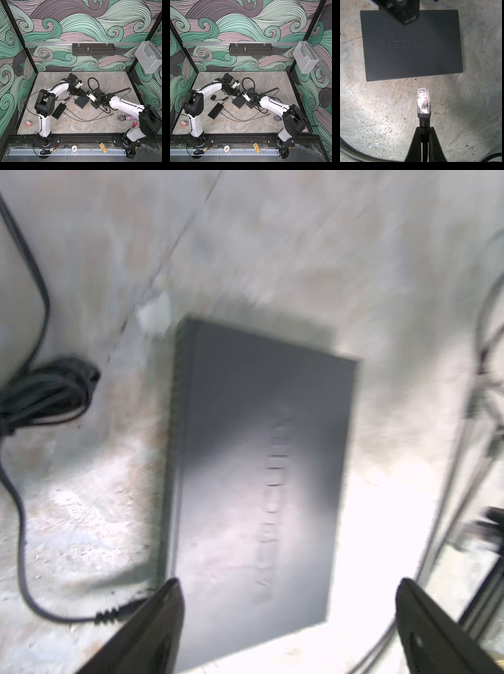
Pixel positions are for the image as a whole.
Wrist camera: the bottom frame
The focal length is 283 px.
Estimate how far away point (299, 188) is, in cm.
16.6
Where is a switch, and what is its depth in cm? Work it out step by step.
Pixel: (258, 475)
Endpoints: (240, 651), (267, 337)
Span in the image = √((267 − 240)² + (651 − 337)²) = 315 px
Actual span ≈ 15.5 cm
Depth = focal length × actual span ÷ span in the image = 283 × 15.5 ÷ 315 = 13.9 cm
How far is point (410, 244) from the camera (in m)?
0.22
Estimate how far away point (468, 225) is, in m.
0.25
